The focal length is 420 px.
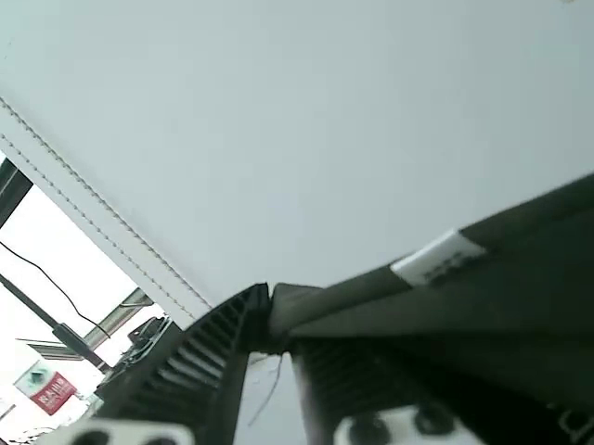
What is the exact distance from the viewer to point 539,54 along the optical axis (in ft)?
1.34

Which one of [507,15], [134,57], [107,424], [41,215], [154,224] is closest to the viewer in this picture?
[107,424]

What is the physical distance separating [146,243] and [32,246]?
2070 mm

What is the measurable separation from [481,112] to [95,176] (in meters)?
0.53

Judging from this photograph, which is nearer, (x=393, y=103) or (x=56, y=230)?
(x=393, y=103)

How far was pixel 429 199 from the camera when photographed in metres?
0.51

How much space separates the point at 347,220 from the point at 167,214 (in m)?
0.27

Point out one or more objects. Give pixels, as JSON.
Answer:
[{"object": "white label", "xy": [439, 258]}, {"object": "shirt", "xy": [445, 306]}]

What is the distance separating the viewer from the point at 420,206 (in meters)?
0.51

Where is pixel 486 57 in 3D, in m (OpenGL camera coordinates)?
(0.193, 0.168, -0.425)

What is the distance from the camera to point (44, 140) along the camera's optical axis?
616 millimetres

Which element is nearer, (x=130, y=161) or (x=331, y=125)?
(x=331, y=125)

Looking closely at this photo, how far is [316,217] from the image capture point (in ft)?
1.84

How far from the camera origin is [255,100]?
1.707 ft

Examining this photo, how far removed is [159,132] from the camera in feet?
1.87

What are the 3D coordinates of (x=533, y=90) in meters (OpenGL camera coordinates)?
(0.239, 0.135, -0.423)

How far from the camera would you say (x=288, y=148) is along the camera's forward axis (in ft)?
1.73

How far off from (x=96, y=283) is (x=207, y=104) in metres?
2.55
